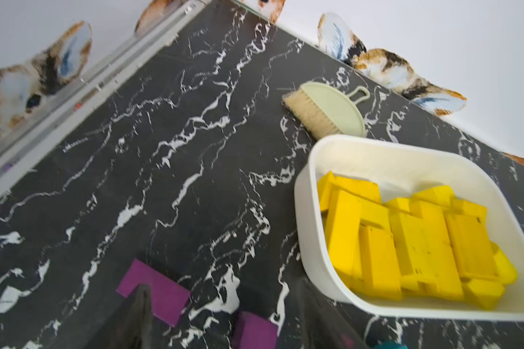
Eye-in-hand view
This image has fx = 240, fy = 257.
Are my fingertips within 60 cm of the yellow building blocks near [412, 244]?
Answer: Yes
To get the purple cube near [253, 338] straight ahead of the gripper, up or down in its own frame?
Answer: down
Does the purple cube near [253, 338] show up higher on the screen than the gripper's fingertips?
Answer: No
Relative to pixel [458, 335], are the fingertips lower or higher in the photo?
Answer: Higher
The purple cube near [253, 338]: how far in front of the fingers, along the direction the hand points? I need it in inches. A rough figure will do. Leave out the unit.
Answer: 2
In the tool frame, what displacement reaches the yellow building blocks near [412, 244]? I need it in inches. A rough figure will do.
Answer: 7 right / 4 down / 5 forward
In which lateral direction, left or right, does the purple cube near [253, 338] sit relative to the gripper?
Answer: right
